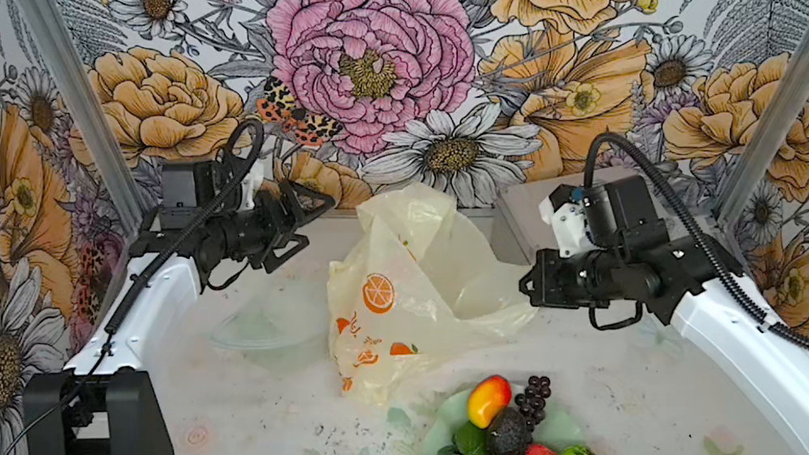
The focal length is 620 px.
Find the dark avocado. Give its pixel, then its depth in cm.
(511, 432), 83.0 cm
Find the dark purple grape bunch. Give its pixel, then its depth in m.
(531, 402), 0.905 m
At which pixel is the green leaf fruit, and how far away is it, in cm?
(472, 441), 86.4 cm
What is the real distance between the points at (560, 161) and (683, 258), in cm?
67.2
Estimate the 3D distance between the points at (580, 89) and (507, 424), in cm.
60.1
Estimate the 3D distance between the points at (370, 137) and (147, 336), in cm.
69.8
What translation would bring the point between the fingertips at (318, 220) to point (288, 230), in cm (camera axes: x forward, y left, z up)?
-9.6, 2.4, -2.0
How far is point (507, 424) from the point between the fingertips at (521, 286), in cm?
18.9
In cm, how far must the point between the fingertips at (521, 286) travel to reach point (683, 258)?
27.9
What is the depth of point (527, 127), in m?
1.131
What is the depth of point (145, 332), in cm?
54.6
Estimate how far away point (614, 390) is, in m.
0.990
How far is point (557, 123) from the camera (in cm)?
113.0
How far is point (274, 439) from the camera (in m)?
0.937
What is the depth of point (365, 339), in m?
0.892
